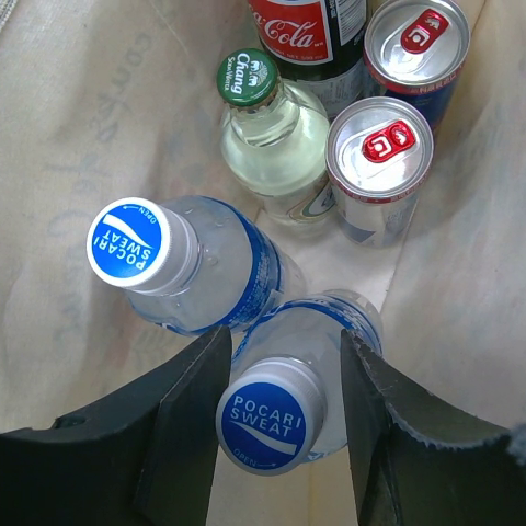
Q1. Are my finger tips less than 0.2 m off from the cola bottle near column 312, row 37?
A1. Yes.

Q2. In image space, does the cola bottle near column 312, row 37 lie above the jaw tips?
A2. Yes.

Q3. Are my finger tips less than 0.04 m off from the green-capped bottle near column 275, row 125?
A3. No.

